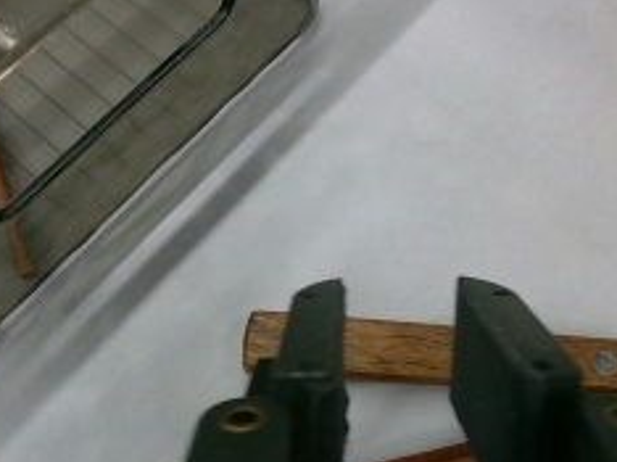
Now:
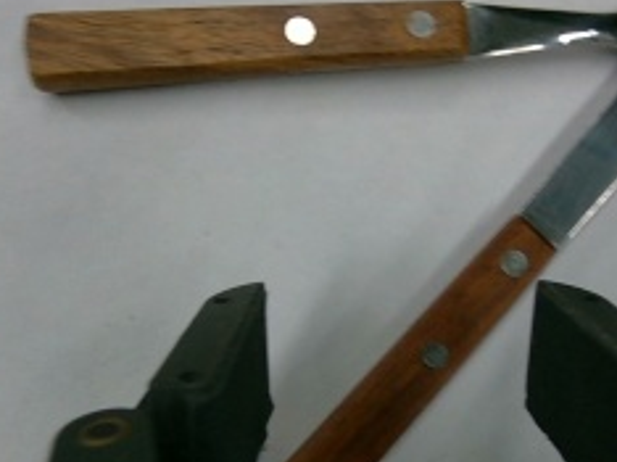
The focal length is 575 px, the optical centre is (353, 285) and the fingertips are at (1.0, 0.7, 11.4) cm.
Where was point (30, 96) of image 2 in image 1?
[235, 374]
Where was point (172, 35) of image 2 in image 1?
[376, 345]
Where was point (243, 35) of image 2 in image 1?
[441, 353]
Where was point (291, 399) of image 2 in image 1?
out of view
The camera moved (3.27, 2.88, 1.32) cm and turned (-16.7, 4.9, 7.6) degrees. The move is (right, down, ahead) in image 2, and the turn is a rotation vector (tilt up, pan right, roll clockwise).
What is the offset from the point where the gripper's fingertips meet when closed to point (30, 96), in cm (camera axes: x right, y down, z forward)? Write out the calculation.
Match in image 1: (235, 374)
Lens distortion: small
With the camera's turn undone = (235, 374) rotated by (16.7, -4.9, -7.6) degrees = (185, 224)
Parallax in x = 185 − 30 = 155 px
Pixels from centre = 185 − 353 = -168 px
Depth = (focal length × move right − pixels from centre × move ahead) / parallax = (575 × 3.27 − (-168) × 1.32) / 155 = (1880.25 − (-221.76)) / 155 = 2102.01 / 155 = 13.6 cm
Right of the camera = (x − centre x) × depth / focal length = (30 − 353) × 13.6 / 575 = -7.6 cm
Down from the camera = (y − centre y) × depth / focal length = (96 − 285) × 13.6 / 575 = -4.5 cm
From the fingertips = (right, down, depth) − fingertips = (-7.6, -4.5, 13.6) − (1.0, 0.7, 11.4) = (-8.6, -5.2, 2.2) cm
Between the fingers? no
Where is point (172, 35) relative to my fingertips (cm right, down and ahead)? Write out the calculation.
Match in image 1: (376, 345)
Lens distortion: small
With the camera's turn undone = (376, 345) rotated by (16.7, -4.9, -7.6) degrees = (323, 176)
Parallax in x = 323 − 172 = 151 px
Pixels from centre = 323 − 353 = -30 px
Depth = (focal length × move right − pixels from centre × move ahead) / parallax = (575 × 3.27 − (-30) × 1.32) / 151 = (1880.25 − (-39.6)) / 151 = 1919.85 / 151 = 12.7 cm
Right of the camera = (x − centre x) × depth / focal length = (172 − 353) × 12.7 / 575 = -4.0 cm
Down from the camera = (y − centre y) × depth / focal length = (35 − 285) × 12.7 / 575 = -5.5 cm
From the fingertips = (right, down, depth) − fingertips = (-4.0, -5.5, 12.7) − (1.0, 0.7, 11.4) = (-5.0, -6.2, 1.3) cm
Between the fingers? no
